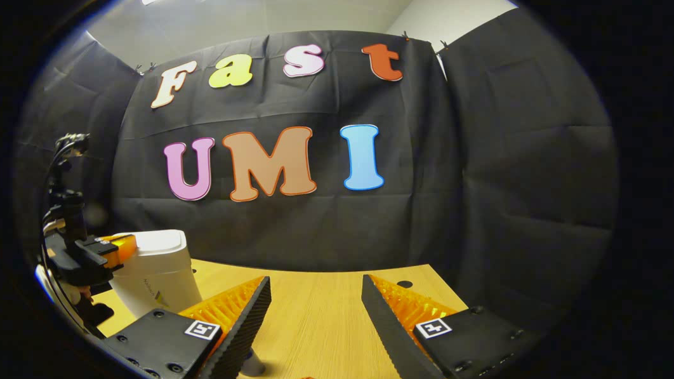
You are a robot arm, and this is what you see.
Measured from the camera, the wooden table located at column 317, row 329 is 15.3 in away.
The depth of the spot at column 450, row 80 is 33.9 in.
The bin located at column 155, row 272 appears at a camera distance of 8.8 in.
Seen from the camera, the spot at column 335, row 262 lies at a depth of 30.0 in.
